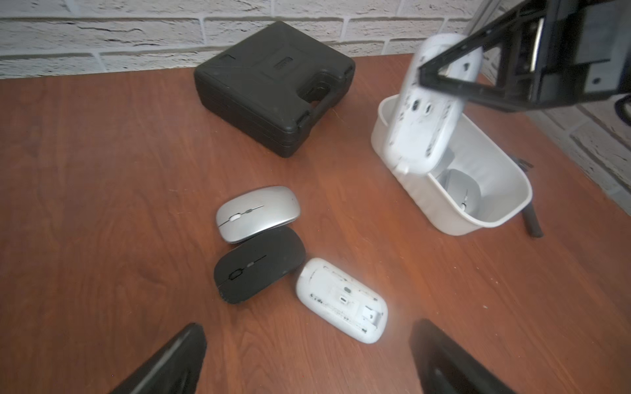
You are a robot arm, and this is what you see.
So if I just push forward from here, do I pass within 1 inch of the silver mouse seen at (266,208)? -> No
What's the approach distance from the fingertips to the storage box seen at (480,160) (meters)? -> Approximately 0.314 meters
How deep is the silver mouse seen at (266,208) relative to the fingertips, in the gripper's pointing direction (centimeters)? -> Approximately 19.4 centimeters
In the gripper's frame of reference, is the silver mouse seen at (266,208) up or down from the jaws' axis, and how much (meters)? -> Down 0.051 meters
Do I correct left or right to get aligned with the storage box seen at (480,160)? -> Right
